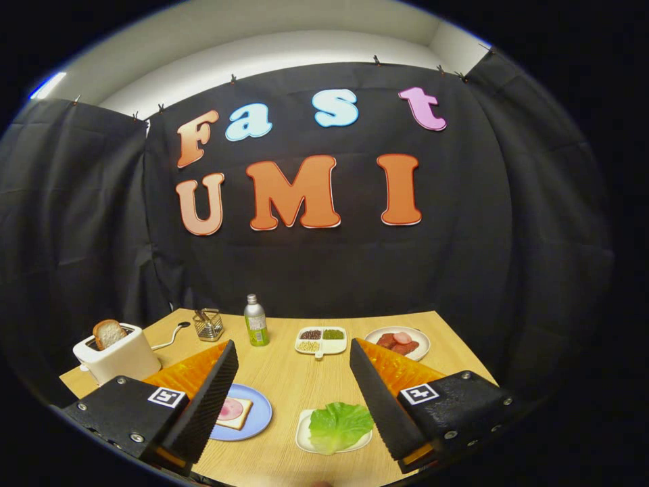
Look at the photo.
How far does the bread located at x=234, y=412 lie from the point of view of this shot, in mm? It's 286 mm away.
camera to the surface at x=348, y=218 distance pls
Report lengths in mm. It's roughly 851 mm from the lens.
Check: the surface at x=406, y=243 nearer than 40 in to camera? yes
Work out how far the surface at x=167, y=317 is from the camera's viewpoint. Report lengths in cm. Around 73.8 cm.
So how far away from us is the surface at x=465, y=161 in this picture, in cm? I'd say 77.4 cm.
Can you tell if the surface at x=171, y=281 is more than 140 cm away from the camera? no
